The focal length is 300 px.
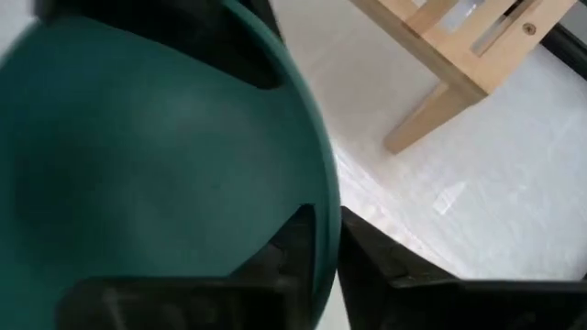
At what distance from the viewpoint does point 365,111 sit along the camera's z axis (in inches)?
14.34

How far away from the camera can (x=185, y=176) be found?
0.474 feet

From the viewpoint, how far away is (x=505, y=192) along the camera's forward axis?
14.04 inches

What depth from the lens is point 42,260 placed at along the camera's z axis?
0.473ft

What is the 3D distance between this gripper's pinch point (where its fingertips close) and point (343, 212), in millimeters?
13

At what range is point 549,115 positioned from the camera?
378 millimetres

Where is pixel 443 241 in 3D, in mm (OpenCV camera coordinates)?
(167, 85, 341)

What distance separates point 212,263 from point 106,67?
3.99 inches

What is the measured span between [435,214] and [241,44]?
1.027 feet

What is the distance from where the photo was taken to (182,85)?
0.135 meters

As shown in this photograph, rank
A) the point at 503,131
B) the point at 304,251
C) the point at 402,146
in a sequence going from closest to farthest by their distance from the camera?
the point at 304,251
the point at 402,146
the point at 503,131

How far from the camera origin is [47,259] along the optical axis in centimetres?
14.5

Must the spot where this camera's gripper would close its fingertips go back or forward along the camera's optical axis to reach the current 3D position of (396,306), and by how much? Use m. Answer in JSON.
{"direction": "back", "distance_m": 0.054}

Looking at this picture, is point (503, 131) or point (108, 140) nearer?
point (108, 140)

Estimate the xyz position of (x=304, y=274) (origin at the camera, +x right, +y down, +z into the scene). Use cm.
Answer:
(0.1, 2.3, 6.5)

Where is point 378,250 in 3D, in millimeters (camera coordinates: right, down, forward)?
(19, 20, 71)

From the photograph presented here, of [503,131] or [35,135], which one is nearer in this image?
[35,135]

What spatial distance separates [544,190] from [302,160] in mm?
381

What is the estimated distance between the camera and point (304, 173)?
0.124 meters

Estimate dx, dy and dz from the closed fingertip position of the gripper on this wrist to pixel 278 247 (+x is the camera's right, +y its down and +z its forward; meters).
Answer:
(-0.015, 0.001, -0.036)

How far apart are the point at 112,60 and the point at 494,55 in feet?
0.725

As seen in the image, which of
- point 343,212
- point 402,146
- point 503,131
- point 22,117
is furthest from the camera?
point 503,131

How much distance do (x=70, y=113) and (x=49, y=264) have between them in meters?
0.074

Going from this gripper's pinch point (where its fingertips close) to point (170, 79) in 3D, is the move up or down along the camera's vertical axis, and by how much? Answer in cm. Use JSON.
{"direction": "up", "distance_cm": 5.8}

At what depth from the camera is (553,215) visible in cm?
35.5

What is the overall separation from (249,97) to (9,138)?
0.373 feet

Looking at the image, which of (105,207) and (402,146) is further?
(402,146)
